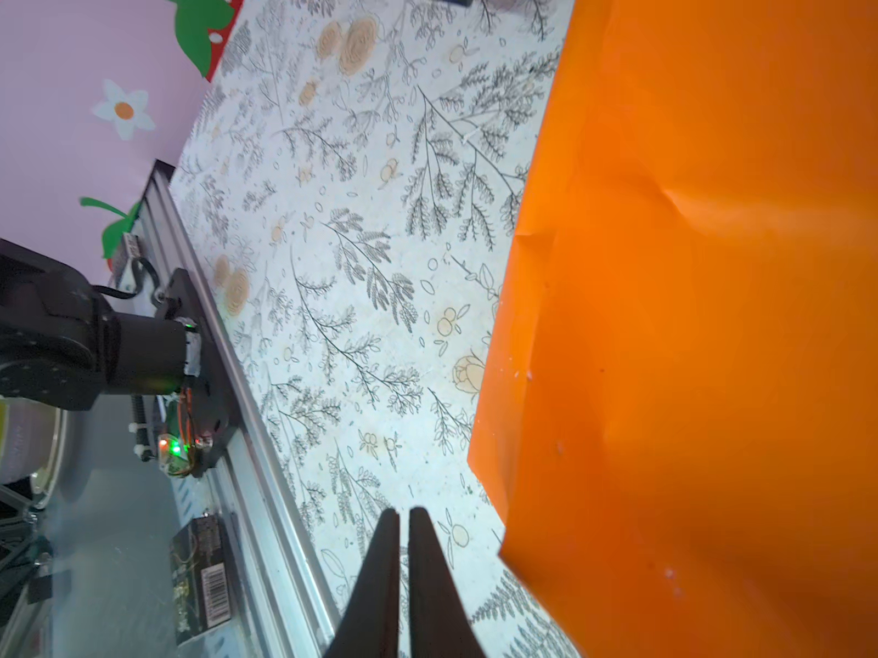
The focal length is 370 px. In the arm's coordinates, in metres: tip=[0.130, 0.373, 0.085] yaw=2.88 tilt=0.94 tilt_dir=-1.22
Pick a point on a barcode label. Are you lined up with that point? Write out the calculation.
Barcode label: at (216, 587)
Going straight down, the gripper lands at: (511, 490)
Offset right in the image ≈ -0.201 m
Offset up in the image ≈ -0.072 m
Image right, in the arm's axes = (cos(yaw), sin(yaw)) = (cos(2.88), sin(2.88)) = (-0.966, 0.259)
Image up, in the arm's axes = (-sin(yaw), cos(yaw)) = (-0.259, -0.966)
Move = offset right × image right + offset up × image up = -0.201 × (-0.966, 0.259) + (-0.072) × (-0.259, -0.966) = (0.213, 0.017) m
Goal = tip + move = (0.130, 0.373) + (0.213, 0.017) = (0.343, 0.390) m
Length of the move = √(0.213² + 0.017²) = 0.214 m
Lined up (within 0.02 m)? 0.214 ≥ 0.02, so no
